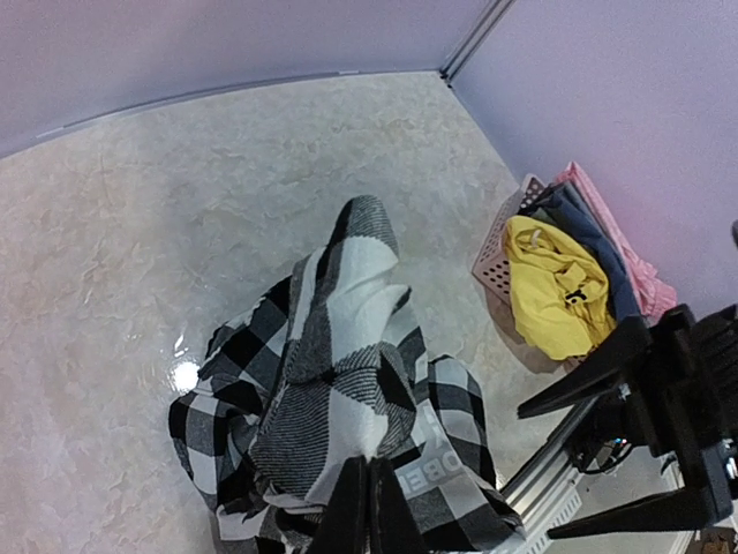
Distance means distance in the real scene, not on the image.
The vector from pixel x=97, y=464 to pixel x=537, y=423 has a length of 58 centimetres.
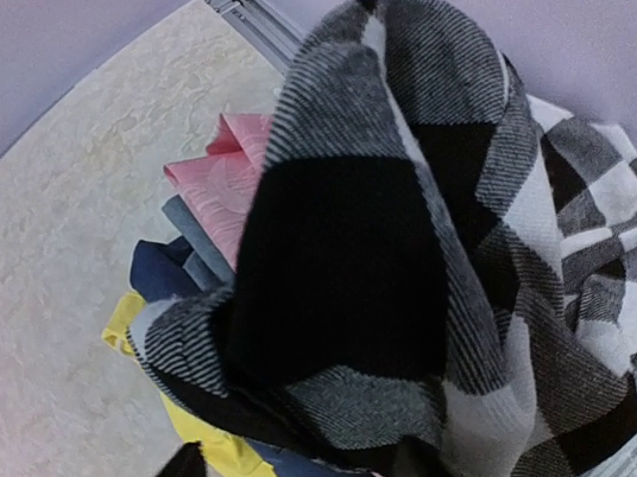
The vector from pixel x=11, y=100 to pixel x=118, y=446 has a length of 49 centimetres.
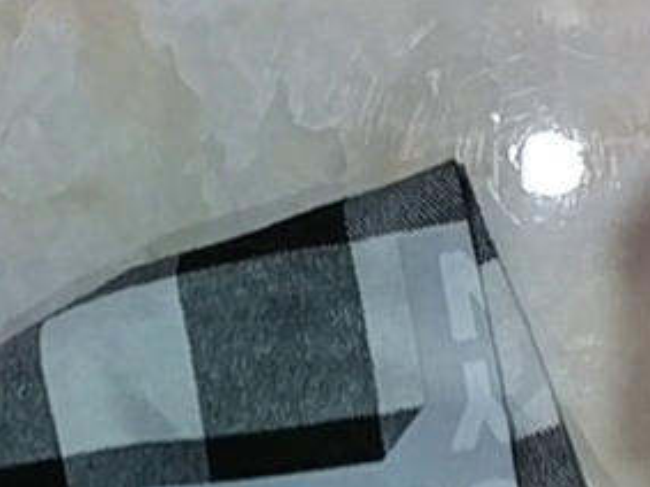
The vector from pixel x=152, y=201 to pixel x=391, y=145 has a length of 6 centimetres.
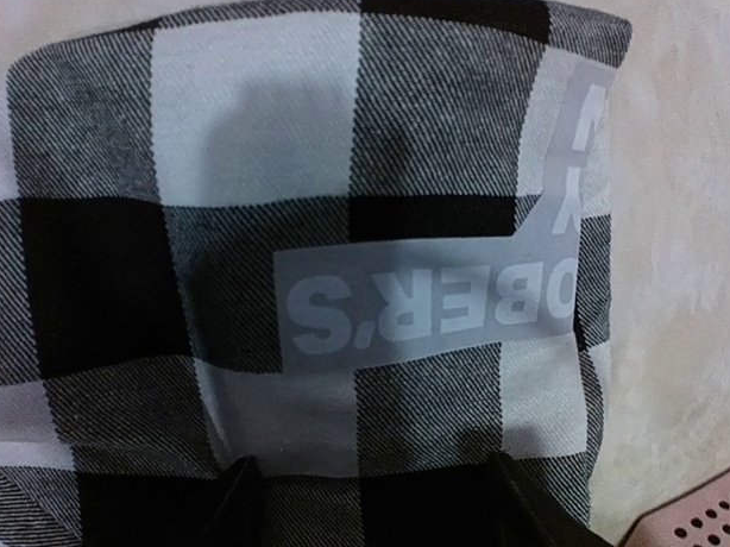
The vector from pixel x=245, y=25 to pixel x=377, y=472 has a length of 10 centimetres.
